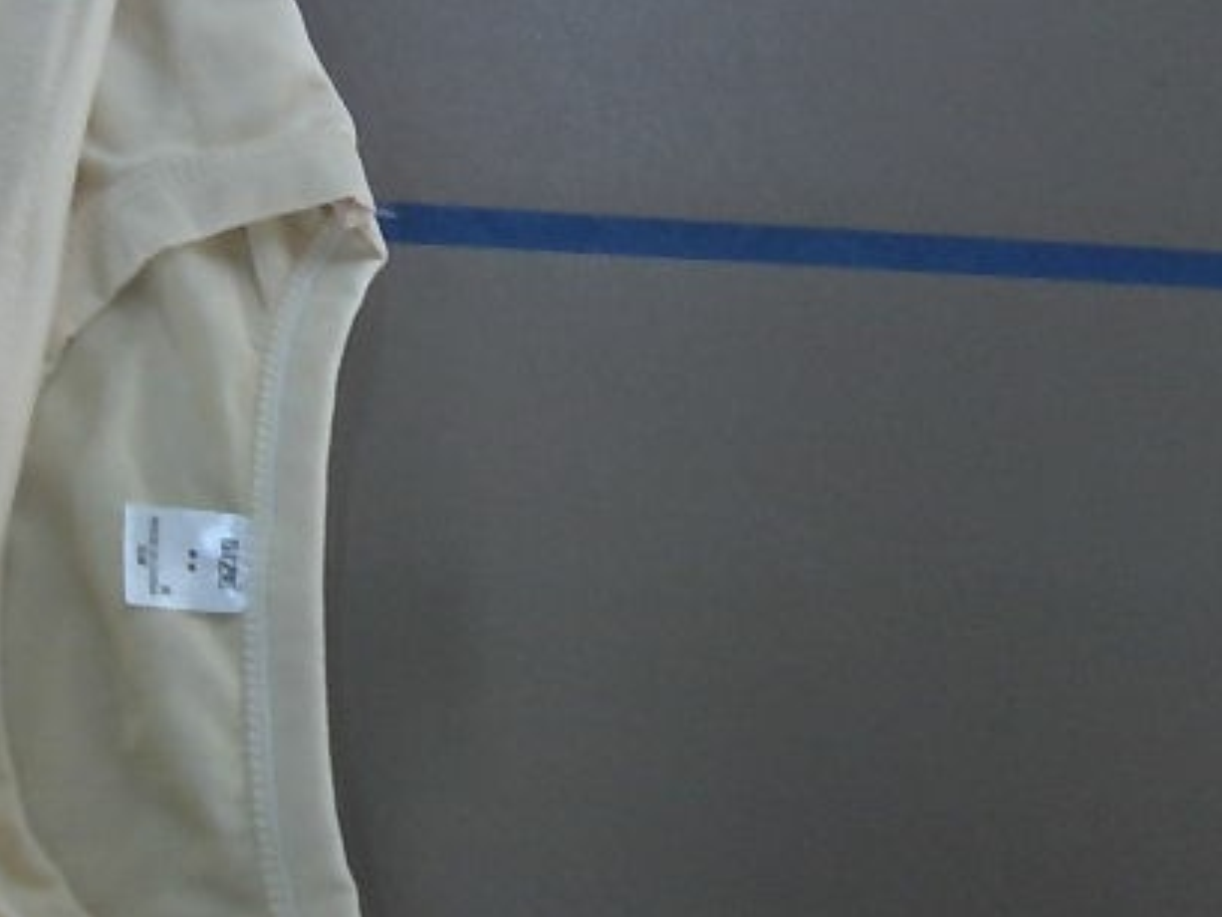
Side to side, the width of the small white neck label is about 1.0 in.
